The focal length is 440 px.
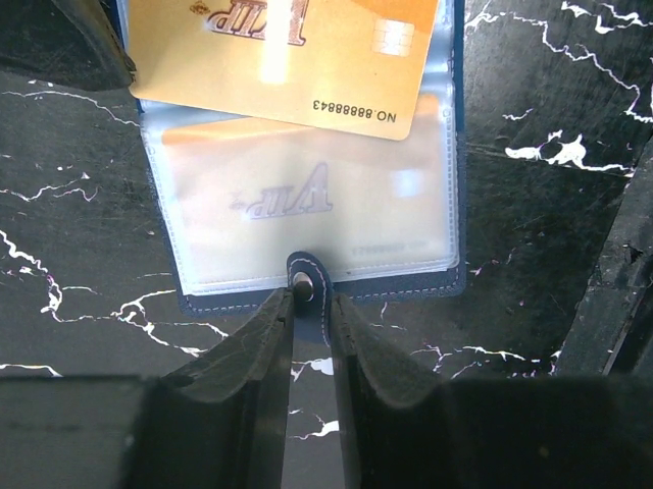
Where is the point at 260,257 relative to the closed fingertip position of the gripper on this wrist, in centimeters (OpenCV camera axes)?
(-1.7, -1.5, 0.6)

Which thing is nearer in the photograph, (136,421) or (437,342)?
(136,421)

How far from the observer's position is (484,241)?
0.524 feet

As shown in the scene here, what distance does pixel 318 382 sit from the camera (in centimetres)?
18.4

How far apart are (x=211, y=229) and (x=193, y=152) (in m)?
0.027

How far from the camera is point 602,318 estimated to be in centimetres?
18.1

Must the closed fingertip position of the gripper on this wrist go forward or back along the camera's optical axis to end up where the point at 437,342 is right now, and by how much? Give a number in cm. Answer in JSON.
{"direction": "forward", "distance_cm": 2.7}

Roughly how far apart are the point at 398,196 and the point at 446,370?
81mm

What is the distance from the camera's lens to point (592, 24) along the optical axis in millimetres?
134

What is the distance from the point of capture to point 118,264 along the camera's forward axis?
0.165 m

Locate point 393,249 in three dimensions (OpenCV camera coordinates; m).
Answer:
(0.023, 0.002, 0.151)

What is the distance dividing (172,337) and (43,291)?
0.175 feet

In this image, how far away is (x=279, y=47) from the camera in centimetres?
12.7

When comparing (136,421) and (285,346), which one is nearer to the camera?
(136,421)

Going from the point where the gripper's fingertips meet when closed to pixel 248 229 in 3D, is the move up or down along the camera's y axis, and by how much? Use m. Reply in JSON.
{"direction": "up", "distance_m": 0.024}

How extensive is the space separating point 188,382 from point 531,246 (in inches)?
5.23

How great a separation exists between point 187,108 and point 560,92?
0.386 feet

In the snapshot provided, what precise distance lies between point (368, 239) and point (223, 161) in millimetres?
54

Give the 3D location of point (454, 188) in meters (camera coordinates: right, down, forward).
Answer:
(0.041, -0.018, 0.144)

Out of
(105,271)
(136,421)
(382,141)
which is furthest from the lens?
(105,271)

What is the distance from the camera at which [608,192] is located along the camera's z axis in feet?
0.501

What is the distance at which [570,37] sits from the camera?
135 mm

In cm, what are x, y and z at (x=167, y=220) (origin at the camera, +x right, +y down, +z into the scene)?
(-5.5, -0.8, 15.2)

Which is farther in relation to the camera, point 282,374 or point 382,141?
point 382,141

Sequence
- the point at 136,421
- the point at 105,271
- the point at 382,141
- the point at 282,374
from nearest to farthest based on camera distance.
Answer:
1. the point at 136,421
2. the point at 282,374
3. the point at 382,141
4. the point at 105,271

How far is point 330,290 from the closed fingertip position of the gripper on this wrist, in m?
0.008

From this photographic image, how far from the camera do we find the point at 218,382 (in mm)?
73
